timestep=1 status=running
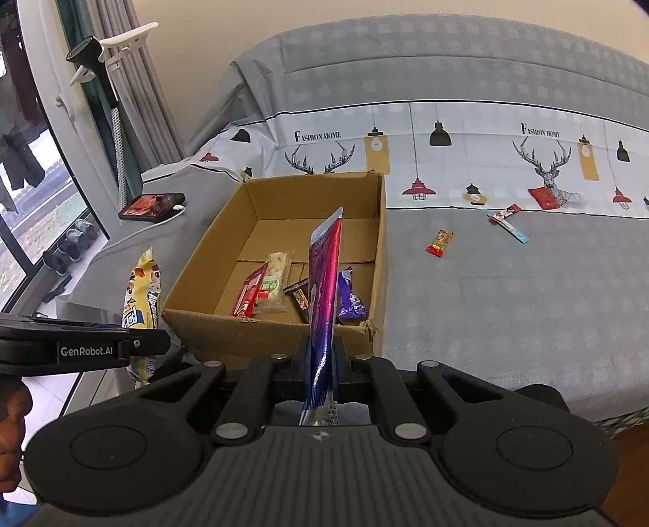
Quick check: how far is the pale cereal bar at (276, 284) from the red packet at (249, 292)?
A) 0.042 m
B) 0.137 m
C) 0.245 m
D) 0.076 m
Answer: A) 0.042 m
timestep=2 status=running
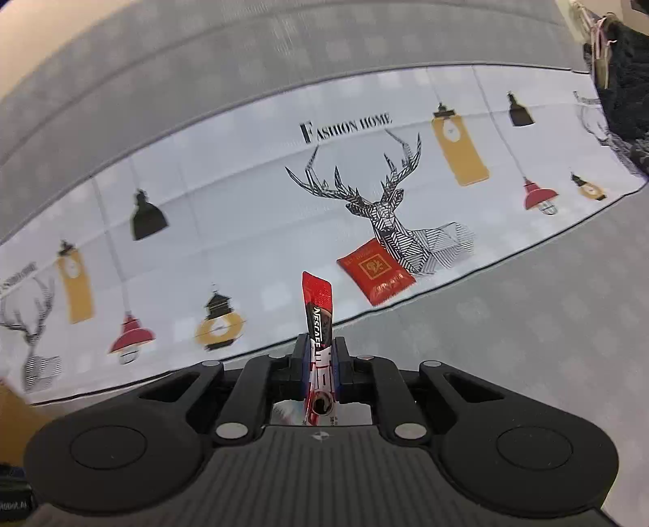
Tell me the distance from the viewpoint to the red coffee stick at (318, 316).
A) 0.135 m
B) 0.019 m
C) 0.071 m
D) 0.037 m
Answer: A) 0.135 m
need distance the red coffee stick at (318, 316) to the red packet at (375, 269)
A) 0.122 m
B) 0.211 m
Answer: B) 0.211 m
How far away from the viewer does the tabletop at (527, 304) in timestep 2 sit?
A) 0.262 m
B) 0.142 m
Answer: A) 0.262 m
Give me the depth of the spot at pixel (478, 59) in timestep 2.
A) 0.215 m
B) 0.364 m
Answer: B) 0.364 m
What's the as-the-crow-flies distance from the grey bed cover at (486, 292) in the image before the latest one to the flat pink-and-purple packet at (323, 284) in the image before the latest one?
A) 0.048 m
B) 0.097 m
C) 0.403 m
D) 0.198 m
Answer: C) 0.403 m
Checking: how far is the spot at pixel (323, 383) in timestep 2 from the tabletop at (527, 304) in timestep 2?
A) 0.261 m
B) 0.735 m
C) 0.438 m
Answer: A) 0.261 m
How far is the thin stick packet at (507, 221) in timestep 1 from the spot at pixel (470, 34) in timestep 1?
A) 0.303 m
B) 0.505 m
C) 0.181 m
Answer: B) 0.505 m
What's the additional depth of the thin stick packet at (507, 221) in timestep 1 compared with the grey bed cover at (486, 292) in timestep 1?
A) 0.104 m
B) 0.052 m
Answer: A) 0.104 m
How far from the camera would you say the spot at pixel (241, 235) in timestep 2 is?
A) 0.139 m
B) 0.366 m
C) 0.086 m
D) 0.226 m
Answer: B) 0.366 m
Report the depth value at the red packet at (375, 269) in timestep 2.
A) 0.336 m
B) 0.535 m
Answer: A) 0.336 m
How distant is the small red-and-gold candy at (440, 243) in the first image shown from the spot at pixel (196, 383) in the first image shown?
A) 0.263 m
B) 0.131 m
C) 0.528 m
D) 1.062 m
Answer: C) 0.528 m
